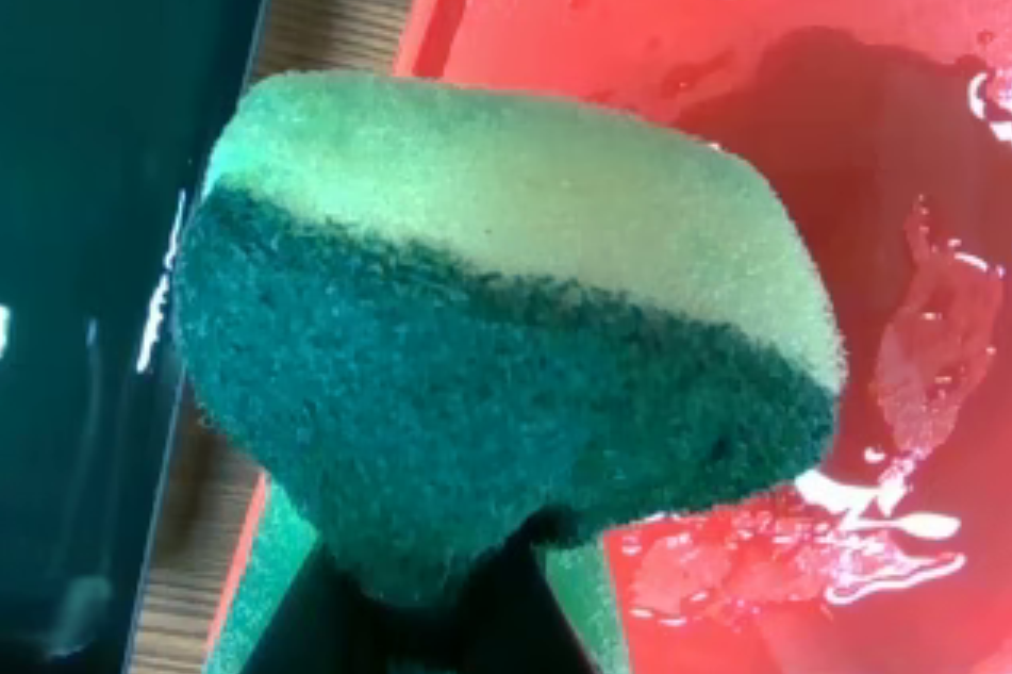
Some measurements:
* **the sponge located at column 512, row 346 aperture needed:** 5 cm.
* **the sponge located at column 512, row 346 camera distance:** 7 cm.
